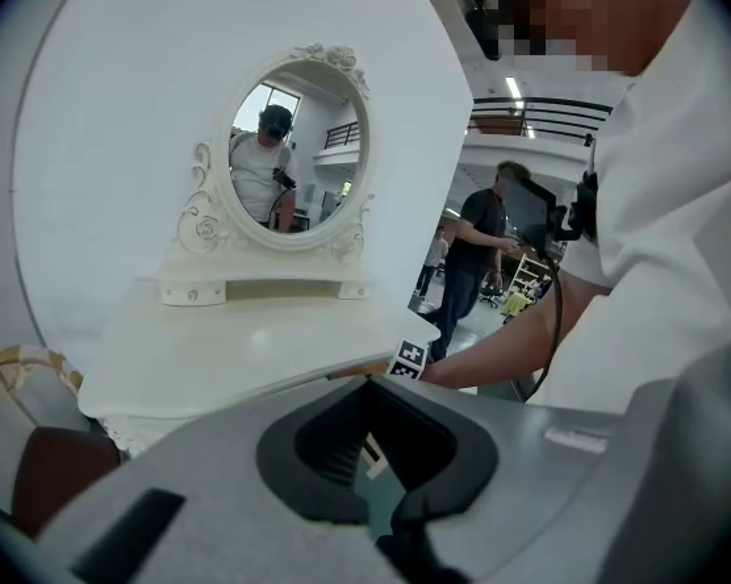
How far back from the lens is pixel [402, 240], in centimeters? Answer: 106.0 centimeters
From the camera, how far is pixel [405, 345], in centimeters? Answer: 42.8 centimeters
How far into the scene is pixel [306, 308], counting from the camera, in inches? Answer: 25.9 inches
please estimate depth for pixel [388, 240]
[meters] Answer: 0.976 meters
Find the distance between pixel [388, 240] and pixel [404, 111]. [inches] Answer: 24.5 inches
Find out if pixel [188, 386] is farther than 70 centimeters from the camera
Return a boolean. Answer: False
